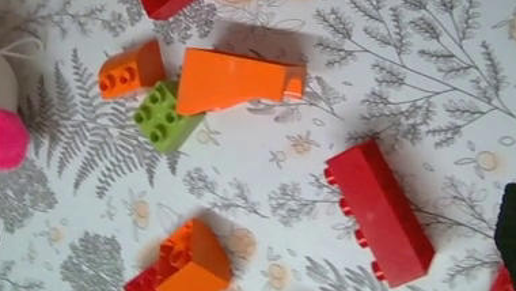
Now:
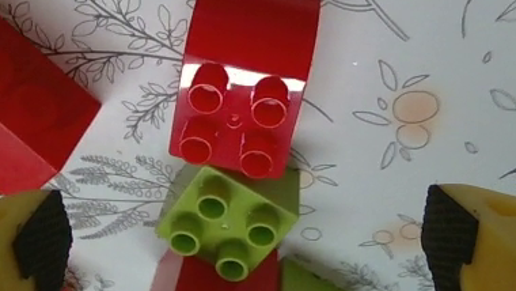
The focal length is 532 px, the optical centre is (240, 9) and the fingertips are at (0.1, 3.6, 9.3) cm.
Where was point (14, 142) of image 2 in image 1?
[406, 246]
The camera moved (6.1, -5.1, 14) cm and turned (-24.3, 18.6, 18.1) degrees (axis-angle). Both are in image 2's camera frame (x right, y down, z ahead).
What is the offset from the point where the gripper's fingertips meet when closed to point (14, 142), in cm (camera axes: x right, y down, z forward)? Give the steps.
Same point in image 1: (406, 246)
Lens distortion: small
With the camera's turn undone = (406, 246) rotated by (24.3, -18.6, -18.1) degrees = (247, -26)
Disparity in x = 247 - 14 = 233 px
Pixels from centre = 247 - 240 = 7 px
Depth = (focal length * move right - pixels from centre * move ahead) / disparity = (532 * 6.1 - 7 * 14) / 233 = (3245.2 - 98) / 233 = 3147.2 / 233 = 13.5 cm
Right of the camera = (x - centre x) * depth / focal length = (14 - 240) * 13.5 / 532 = -5.7 cm
Down from the camera = (y - centre y) * depth / focal length = (142 - 9) * 13.5 / 532 = 3.4 cm
Offset = (right, down, depth) - fingertips = (-5.7, 3.4, 13.5) - (0.1, 3.6, 9.3) = (-5.8, -0.2, 4.2) cm
Between the fingers? no
